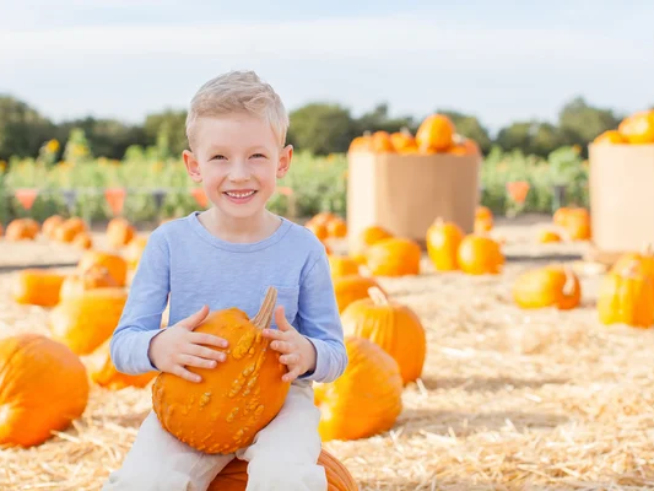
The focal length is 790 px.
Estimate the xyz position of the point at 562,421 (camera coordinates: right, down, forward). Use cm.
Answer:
(110, 82, 373)

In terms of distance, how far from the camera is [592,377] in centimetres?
456

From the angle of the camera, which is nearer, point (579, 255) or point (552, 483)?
point (552, 483)

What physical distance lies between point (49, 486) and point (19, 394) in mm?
611

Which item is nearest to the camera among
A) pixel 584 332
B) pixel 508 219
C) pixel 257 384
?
pixel 257 384

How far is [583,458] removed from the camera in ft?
10.4

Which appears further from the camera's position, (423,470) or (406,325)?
(406,325)

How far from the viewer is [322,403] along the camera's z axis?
3.55 m

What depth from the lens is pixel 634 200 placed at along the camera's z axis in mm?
8964

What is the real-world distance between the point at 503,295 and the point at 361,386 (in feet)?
13.5

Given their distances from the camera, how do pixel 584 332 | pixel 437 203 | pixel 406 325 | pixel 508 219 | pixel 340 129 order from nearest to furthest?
pixel 406 325, pixel 584 332, pixel 437 203, pixel 508 219, pixel 340 129

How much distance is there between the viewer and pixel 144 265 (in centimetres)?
226

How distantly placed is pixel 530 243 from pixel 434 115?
2991 mm

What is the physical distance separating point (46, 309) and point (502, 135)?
110ft

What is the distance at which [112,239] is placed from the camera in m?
12.2

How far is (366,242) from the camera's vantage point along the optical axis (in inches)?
370

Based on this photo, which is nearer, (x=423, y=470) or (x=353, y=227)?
(x=423, y=470)

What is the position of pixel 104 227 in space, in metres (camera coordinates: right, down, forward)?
(-4.93, -0.40, 17.52)

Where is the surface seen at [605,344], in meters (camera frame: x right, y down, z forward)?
(1.88, 0.67, 5.38)

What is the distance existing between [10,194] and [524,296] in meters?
13.9

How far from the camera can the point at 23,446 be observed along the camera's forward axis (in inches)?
139

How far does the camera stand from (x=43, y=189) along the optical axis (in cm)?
1777

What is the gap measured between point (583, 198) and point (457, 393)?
65.7 ft
